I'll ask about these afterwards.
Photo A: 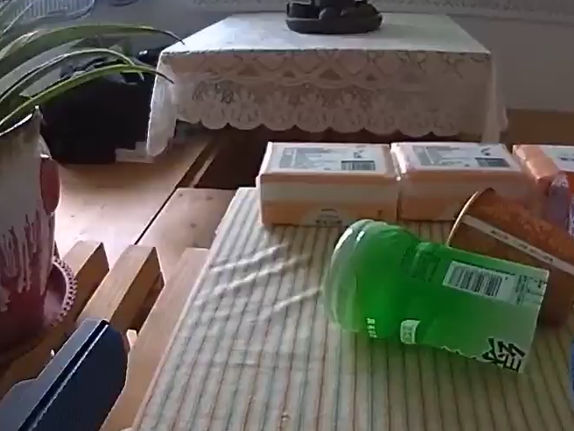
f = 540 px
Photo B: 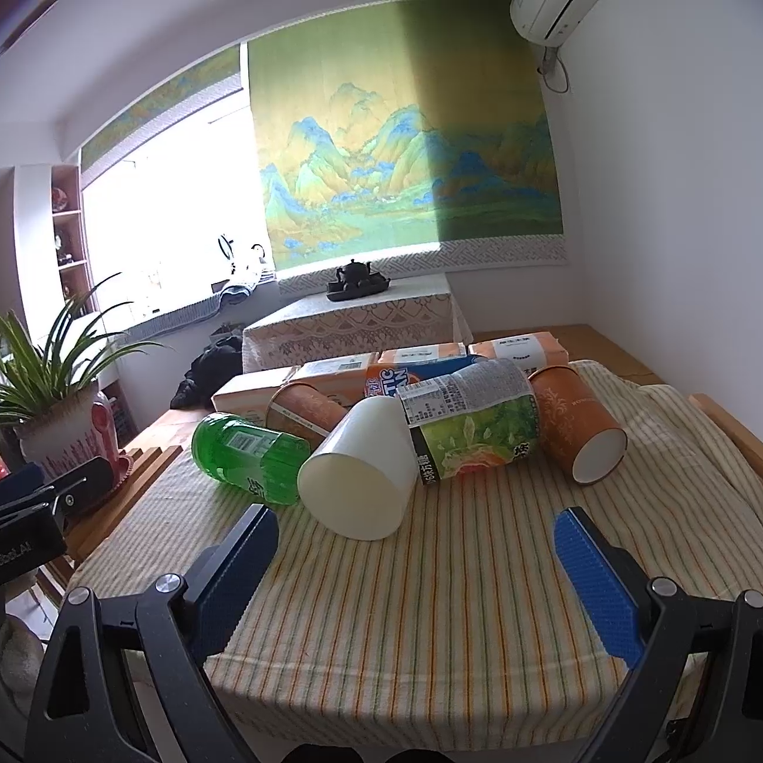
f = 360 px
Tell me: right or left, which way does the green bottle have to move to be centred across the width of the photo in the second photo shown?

right

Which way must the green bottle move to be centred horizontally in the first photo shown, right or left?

left

